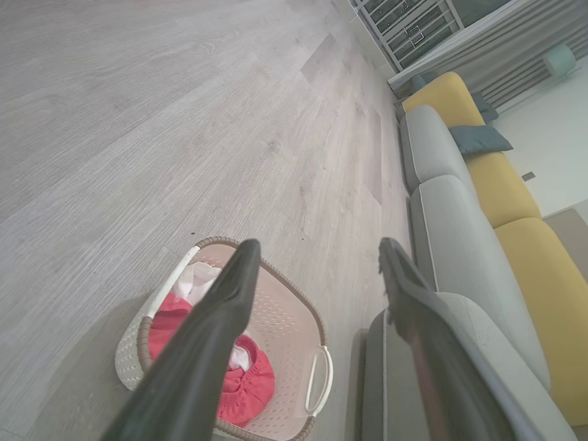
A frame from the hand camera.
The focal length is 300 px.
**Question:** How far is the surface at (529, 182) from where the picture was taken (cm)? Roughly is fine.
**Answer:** 238 cm

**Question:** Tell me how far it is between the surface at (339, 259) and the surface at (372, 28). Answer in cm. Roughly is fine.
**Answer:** 366 cm

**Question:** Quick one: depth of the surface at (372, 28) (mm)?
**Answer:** 3514 mm

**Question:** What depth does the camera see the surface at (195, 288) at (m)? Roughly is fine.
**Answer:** 0.48 m

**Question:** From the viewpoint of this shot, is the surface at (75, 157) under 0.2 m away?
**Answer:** No

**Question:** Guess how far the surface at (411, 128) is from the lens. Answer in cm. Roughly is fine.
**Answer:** 245 cm

